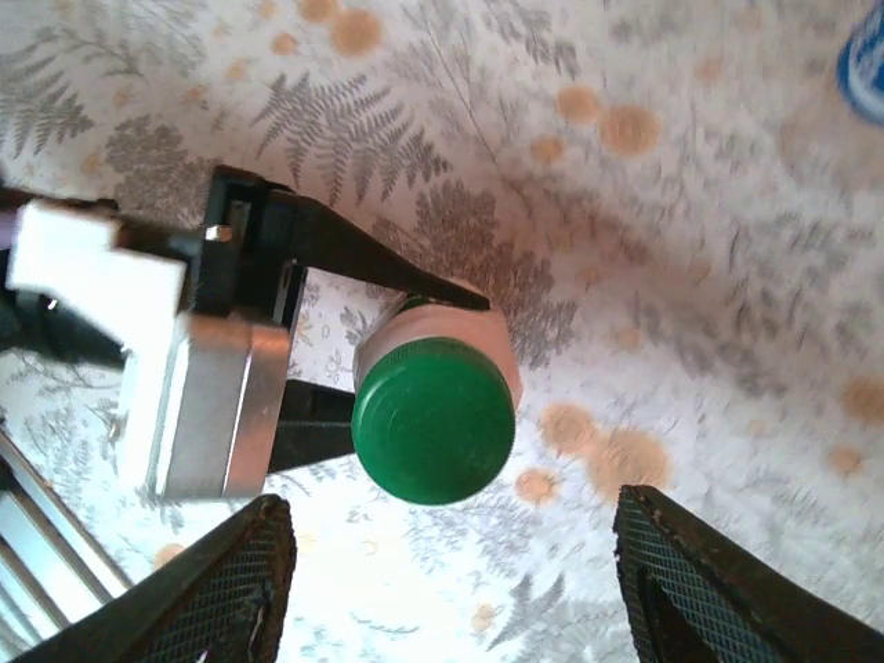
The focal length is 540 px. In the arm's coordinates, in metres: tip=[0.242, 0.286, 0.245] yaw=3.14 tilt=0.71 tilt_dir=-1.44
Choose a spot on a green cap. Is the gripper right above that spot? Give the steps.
Green cap: pixel (434, 417)
Going straight down, the gripper lands at: (472, 503)
Gap right in the image ≈ -0.008 m
Gap up in the image ≈ 0.020 m
Image right, in the arm's axes = (cos(yaw), sin(yaw)) = (cos(3.14), sin(3.14)) = (-1.000, 0.002)
Image up, in the arm's axes = (-sin(yaw), cos(yaw)) = (-0.002, -1.000)
Move = gap right × image right + gap up × image up = -0.008 × (-1.000, 0.002) + 0.020 × (-0.002, -1.000) = (0.008, -0.020) m
Goal = tip + move = (0.242, 0.286) + (0.008, -0.020) = (0.250, 0.266) m
Length of the move = √(0.008² + (-0.020)²) = 0.022 m
Lined up (within 0.02 m)? 0.022 ≥ 0.02, so no
